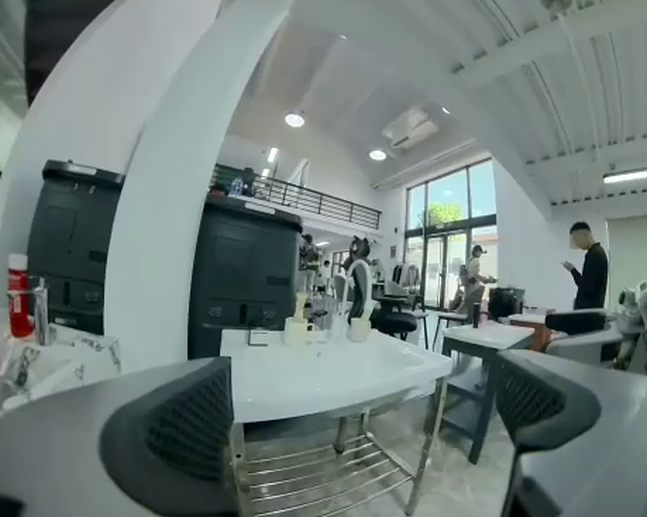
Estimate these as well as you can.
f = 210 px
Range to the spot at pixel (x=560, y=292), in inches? 98.6 inches from the camera.
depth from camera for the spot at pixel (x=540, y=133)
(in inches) It's 55.4 inches away.
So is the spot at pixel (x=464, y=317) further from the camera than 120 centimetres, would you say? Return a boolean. True
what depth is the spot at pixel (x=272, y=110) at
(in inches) 218.4 inches.
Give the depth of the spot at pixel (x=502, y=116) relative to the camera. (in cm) I'd estimate 145.6 centimetres.
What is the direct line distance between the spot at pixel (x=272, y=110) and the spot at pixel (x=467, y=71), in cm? approx 584.3 centimetres
